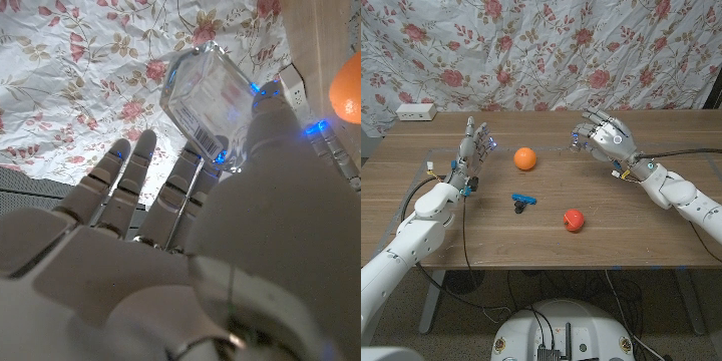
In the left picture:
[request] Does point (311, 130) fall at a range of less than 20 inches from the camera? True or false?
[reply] true
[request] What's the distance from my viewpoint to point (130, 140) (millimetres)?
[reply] 707
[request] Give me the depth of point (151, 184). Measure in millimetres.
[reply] 979
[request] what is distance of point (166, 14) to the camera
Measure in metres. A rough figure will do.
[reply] 0.46
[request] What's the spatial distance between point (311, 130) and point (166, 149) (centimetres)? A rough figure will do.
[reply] 48
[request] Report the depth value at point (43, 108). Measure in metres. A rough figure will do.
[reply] 0.54
